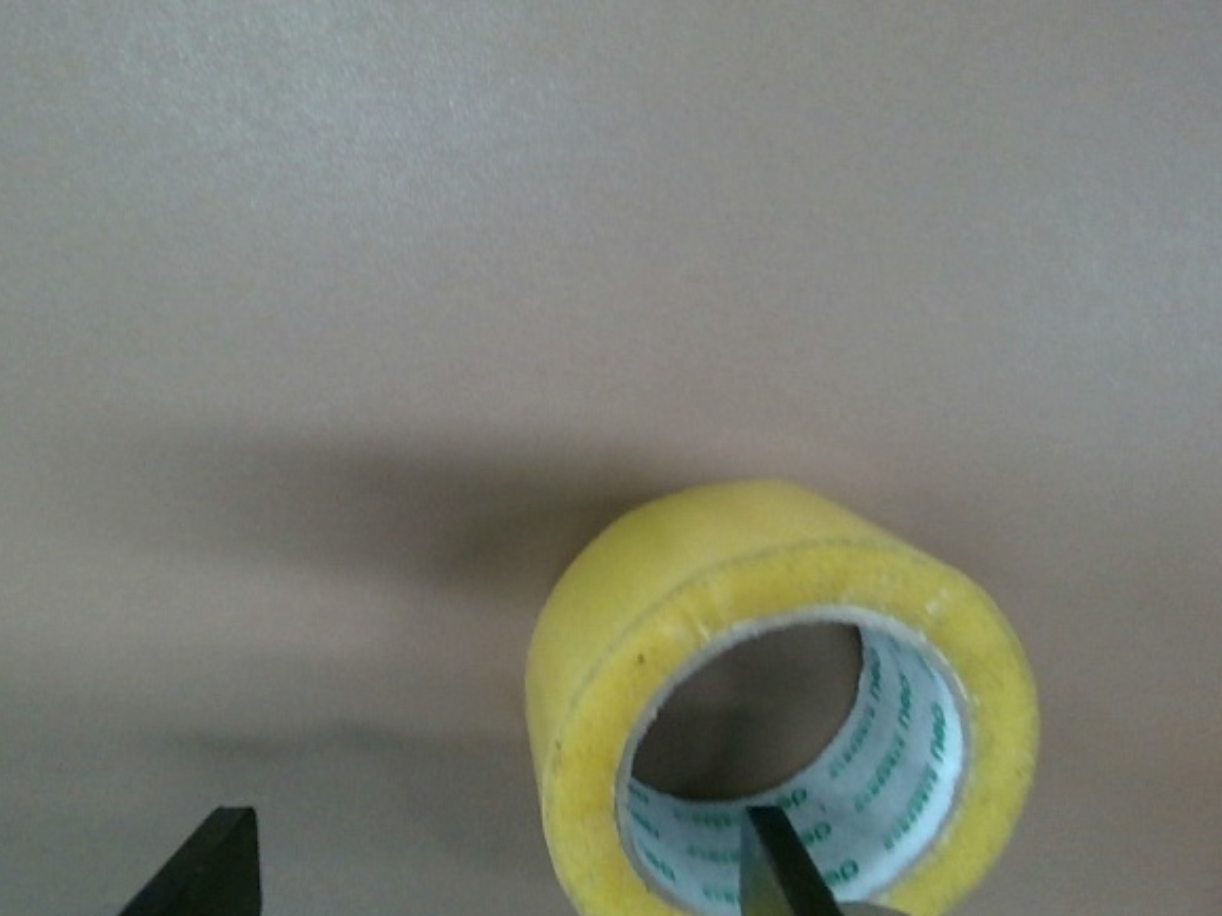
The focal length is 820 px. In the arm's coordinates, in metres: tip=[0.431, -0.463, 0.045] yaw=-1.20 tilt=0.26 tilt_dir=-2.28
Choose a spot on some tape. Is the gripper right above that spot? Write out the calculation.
Tape: at (906, 811)
Where the gripper would land: (489, 705)
Offset right in the picture: about 0.093 m
Offset up in the picture: about -0.015 m
Picture right, in the arm's axes = (cos(yaw), sin(yaw)) = (cos(-1.20), sin(-1.20)) = (0.362, -0.932)
Picture up, in the arm's axes = (-sin(yaw), cos(yaw)) = (0.932, 0.362)
Move = offset right * picture right + offset up * picture up = 0.093 * (0.362, -0.932) + (-0.015) * (0.932, 0.362) = (0.020, -0.092) m
Goal = tip + move = (0.431, -0.463) + (0.020, -0.092) = (0.451, -0.555) m
Distance to move = sqrt(0.020^2 + (-0.092)^2) = 0.094 m
Lined up (within 0.02 m)? 0.094 >= 0.02, so no
